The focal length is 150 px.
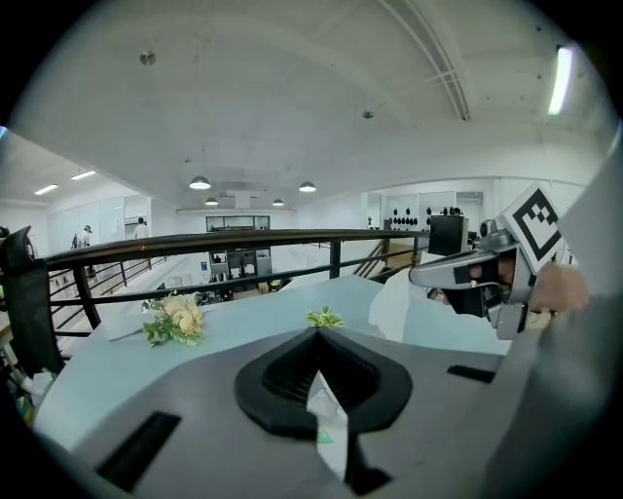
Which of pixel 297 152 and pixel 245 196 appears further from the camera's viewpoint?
pixel 245 196

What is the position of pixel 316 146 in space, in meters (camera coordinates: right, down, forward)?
(0.081, -2.883, 3.467)

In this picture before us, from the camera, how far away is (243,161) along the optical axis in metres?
3.777

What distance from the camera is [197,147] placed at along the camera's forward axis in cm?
265.2

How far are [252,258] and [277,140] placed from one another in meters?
5.440

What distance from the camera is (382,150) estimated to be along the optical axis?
2.969 metres

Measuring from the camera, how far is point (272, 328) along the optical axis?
36.6 centimetres

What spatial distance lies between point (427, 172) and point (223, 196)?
263.28 inches

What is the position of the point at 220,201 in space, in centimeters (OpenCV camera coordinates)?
(-379.9, -211.4, 521.7)

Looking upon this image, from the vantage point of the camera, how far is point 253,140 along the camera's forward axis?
301.7 centimetres

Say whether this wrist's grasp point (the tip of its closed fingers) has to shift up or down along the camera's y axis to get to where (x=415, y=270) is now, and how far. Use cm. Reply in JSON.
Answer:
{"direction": "up", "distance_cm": 3.2}

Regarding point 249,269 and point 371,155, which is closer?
point 371,155

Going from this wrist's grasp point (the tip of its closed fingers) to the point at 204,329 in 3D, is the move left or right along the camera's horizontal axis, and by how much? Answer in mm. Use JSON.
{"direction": "left", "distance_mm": 311}

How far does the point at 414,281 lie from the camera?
0.164 meters

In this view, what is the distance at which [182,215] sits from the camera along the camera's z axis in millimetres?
4692

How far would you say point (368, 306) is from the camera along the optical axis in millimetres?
483

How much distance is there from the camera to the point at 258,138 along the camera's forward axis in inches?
117.58

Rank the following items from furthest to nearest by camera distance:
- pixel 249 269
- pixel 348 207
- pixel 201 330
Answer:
1. pixel 249 269
2. pixel 348 207
3. pixel 201 330

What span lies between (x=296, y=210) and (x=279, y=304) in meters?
6.836

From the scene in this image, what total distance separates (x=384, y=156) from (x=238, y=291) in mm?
7083

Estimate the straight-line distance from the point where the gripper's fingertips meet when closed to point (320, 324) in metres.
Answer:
0.218

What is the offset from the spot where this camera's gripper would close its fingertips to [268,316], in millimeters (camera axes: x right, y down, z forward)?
(-150, 144, 317)

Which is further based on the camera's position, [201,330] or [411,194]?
[411,194]

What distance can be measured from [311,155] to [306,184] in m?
0.889

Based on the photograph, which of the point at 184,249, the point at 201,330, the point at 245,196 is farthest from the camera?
the point at 245,196

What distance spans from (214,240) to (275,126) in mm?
3562

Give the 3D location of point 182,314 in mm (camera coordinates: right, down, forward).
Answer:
(-324, 151, 275)
